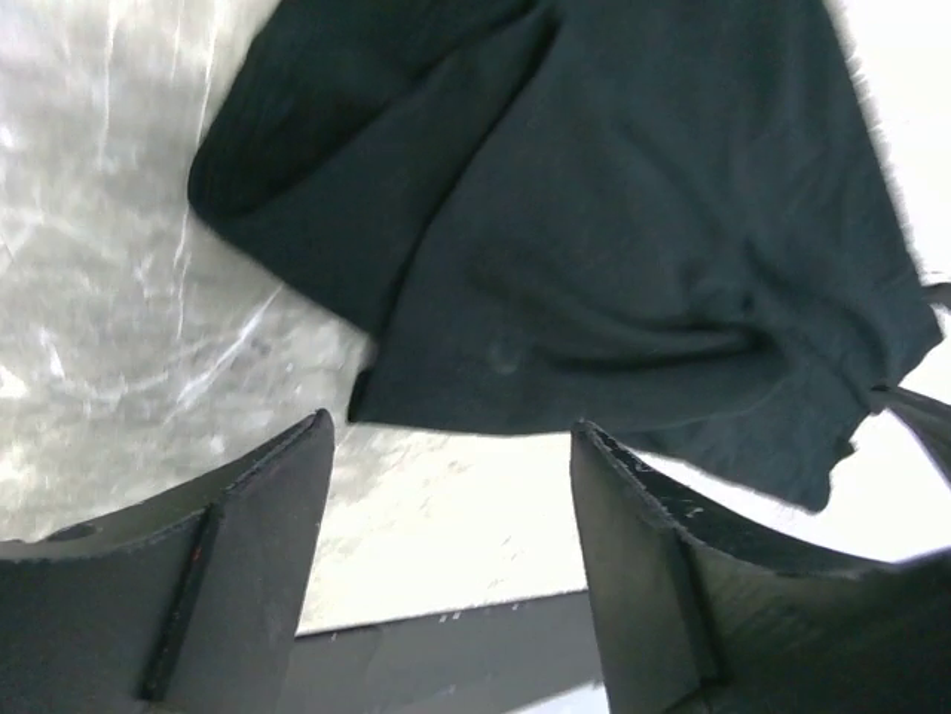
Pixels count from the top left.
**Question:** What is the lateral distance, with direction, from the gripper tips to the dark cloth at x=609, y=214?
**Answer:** 6.4 centimeters right

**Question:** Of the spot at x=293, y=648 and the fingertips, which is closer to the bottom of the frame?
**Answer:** the spot at x=293, y=648

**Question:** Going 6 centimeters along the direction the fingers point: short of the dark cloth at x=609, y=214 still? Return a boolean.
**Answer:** true

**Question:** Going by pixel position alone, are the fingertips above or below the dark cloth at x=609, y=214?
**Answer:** below

